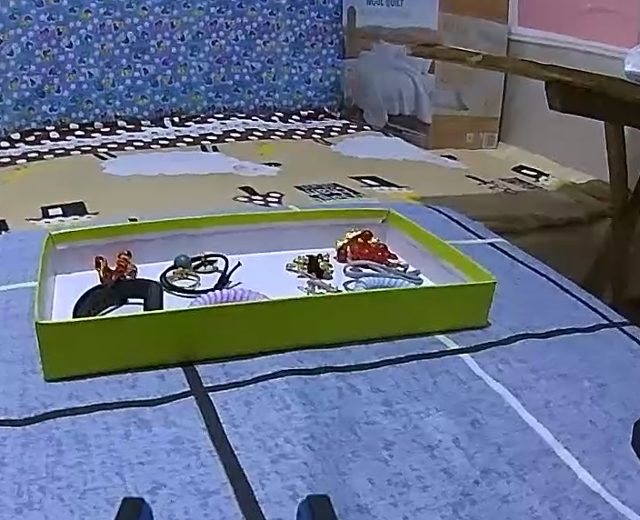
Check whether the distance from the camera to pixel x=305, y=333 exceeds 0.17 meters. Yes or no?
Yes.

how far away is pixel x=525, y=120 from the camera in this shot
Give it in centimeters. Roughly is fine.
153

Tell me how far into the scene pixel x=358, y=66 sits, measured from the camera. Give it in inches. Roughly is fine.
63

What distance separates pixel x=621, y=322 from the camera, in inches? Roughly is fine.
15

